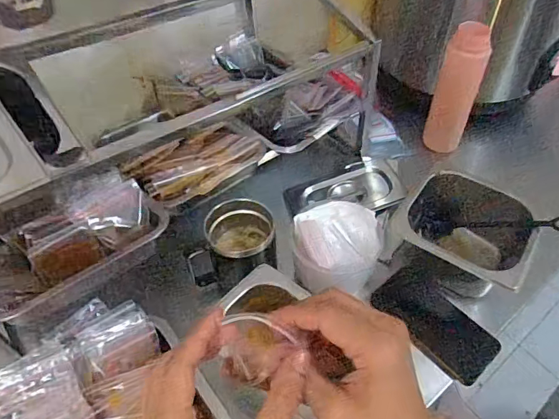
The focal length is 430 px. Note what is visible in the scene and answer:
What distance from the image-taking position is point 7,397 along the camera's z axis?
45.5cm

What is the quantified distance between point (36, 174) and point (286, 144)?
14.05 inches

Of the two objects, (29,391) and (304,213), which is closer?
(29,391)

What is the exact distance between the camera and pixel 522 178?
1.072 metres

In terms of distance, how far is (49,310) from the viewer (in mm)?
503

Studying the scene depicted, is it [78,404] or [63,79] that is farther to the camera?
[63,79]

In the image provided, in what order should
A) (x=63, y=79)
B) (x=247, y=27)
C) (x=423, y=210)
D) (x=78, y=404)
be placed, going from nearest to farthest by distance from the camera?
1. (x=78, y=404)
2. (x=423, y=210)
3. (x=63, y=79)
4. (x=247, y=27)

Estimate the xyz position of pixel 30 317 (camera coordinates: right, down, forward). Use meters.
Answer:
(-0.262, 0.116, 0.493)

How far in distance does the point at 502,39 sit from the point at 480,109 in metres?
0.173

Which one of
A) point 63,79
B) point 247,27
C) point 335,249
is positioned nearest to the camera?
point 335,249

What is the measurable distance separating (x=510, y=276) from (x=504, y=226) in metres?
0.116

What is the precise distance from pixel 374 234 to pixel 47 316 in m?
0.390

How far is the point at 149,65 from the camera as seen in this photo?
2.686 feet

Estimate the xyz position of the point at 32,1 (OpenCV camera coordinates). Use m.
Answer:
(-0.264, -0.226, 0.512)

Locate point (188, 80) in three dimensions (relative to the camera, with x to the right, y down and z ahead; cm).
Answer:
(-14.9, -21.7, 75.9)

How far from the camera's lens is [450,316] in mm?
560

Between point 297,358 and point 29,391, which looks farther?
point 29,391

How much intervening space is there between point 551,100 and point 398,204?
2.149 ft

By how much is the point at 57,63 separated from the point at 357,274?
57.8cm

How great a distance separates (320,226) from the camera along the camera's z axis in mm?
572

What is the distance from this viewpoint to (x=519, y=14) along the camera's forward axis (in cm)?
74.1

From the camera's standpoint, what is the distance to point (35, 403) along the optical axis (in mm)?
453

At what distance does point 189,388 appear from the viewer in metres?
0.268
